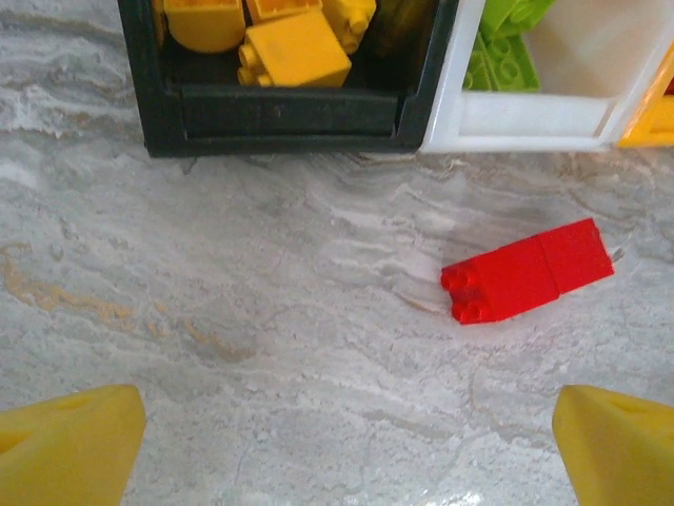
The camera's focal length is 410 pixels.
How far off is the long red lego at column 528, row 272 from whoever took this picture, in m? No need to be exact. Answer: 0.20 meters
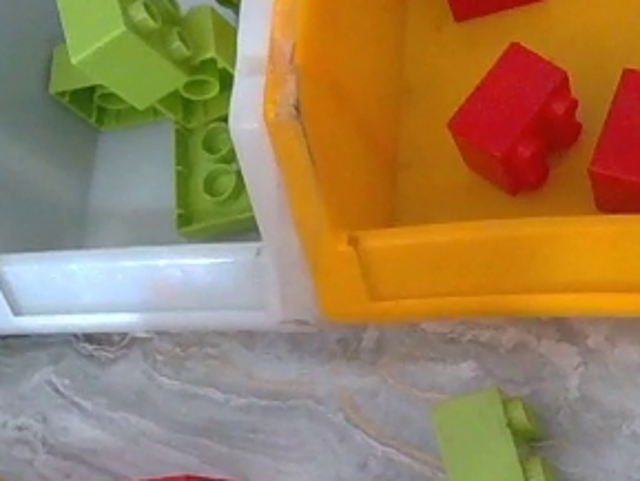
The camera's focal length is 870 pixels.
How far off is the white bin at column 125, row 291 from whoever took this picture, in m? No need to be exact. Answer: 0.27 meters
